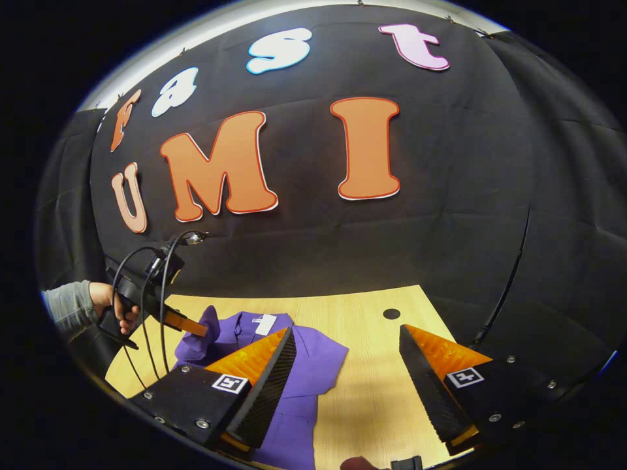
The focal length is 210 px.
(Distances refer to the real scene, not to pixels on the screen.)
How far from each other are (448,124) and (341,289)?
67.7 centimetres

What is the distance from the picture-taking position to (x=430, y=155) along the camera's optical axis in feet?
1.43

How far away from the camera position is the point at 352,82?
1.177 ft

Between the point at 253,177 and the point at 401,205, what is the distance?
1.297ft

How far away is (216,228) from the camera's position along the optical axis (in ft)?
1.96

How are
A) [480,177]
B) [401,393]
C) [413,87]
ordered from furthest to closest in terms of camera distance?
[480,177] > [413,87] > [401,393]

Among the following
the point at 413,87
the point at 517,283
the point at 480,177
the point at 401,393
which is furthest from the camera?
the point at 517,283

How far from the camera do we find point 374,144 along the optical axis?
1.439ft

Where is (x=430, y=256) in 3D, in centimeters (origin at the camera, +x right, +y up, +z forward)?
(37.6, -7.9, 59.9)

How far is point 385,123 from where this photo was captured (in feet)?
1.33

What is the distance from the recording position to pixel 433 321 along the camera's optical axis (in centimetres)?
49.9

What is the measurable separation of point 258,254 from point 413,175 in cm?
51.4

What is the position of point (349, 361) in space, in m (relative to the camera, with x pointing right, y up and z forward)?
(0.078, -0.351, 0.424)

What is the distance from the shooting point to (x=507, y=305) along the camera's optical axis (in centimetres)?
54.1

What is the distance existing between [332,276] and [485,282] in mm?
594

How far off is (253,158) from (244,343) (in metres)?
0.57

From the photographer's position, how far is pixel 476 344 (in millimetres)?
687

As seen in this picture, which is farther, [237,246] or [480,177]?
[237,246]

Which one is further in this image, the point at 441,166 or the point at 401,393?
the point at 441,166

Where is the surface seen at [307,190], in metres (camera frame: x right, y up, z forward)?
(-0.017, 0.125, 0.519)

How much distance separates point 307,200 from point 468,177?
456 mm

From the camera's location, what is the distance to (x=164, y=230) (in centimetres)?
61.3
